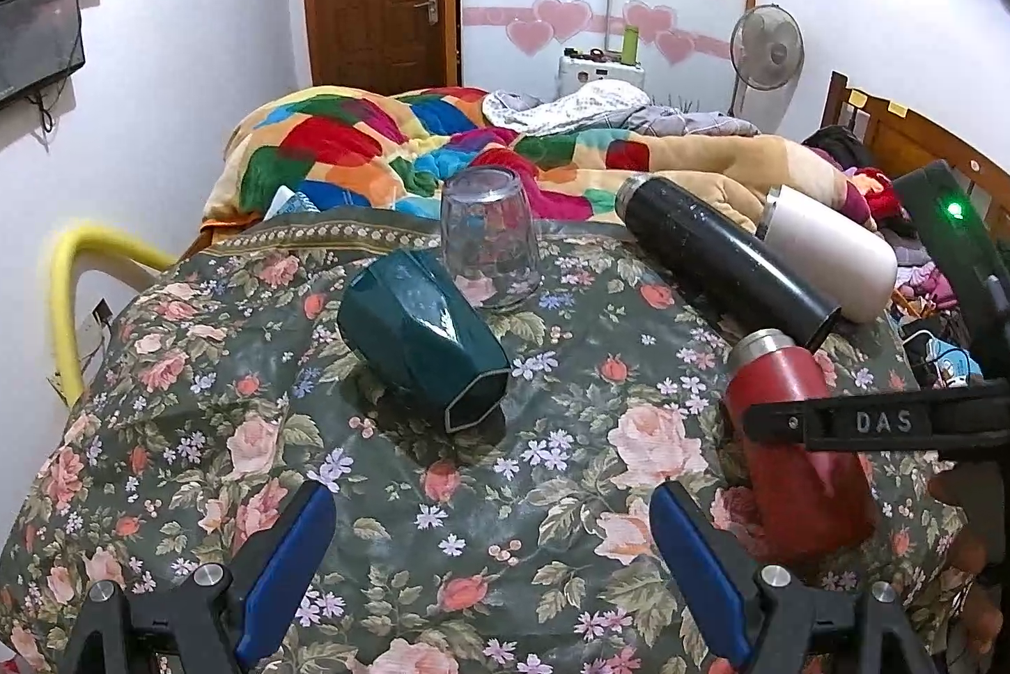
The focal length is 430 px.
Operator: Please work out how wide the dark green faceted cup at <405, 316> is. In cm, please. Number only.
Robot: 6.0
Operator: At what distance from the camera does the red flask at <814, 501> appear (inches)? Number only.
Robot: 5.6
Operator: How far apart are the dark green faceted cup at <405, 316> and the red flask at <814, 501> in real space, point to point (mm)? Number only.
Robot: 211
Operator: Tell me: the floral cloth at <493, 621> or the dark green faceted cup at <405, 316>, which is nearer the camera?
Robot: floral cloth
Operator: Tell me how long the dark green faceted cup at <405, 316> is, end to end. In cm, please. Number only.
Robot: 10.1
